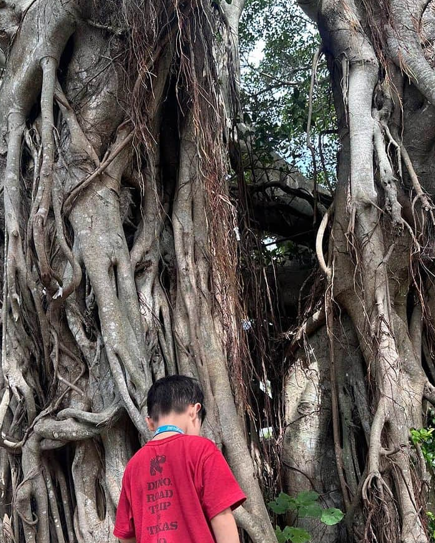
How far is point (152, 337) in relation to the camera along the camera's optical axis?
310cm

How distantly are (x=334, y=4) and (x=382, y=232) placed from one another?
1264 mm

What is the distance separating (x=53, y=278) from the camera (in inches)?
124

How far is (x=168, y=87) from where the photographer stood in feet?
11.7

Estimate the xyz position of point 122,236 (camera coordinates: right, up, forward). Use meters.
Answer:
(-0.43, 0.16, 3.23)

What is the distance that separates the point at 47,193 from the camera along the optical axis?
3.16m

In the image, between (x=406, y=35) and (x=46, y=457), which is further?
(x=406, y=35)

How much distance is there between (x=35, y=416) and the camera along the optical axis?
3.05 metres

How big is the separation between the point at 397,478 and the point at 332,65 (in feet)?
7.27

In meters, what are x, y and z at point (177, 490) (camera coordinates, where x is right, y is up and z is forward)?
(-0.11, -0.59, 1.85)

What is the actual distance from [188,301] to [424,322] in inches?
45.7

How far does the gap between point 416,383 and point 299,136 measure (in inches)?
111

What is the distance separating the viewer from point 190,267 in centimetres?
325

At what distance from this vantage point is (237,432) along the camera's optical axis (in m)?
2.88

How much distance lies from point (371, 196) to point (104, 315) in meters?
1.30

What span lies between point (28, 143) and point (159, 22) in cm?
82

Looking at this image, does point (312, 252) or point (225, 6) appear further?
point (225, 6)

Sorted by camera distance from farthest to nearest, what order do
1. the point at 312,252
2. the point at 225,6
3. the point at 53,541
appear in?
1. the point at 225,6
2. the point at 312,252
3. the point at 53,541

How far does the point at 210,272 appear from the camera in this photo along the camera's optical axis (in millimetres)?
3277

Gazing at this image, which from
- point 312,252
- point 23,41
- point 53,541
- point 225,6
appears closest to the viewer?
point 53,541

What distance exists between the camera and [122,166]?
3.39 m

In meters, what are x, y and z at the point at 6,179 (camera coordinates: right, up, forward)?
(-0.97, 0.42, 3.31)
